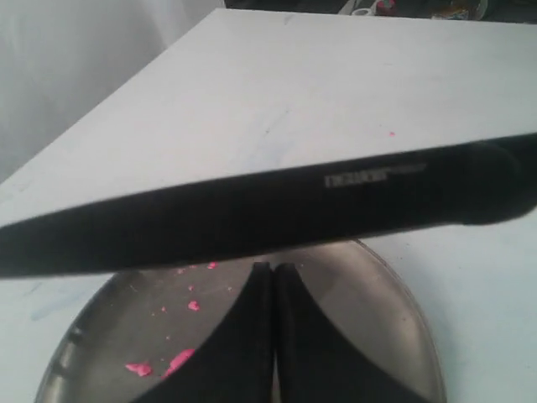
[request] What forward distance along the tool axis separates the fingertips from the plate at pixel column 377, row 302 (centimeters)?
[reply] 13.8
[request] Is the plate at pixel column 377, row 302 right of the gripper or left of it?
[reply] right
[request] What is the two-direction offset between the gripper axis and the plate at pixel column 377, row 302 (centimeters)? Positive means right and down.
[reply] 7.4, 10.5
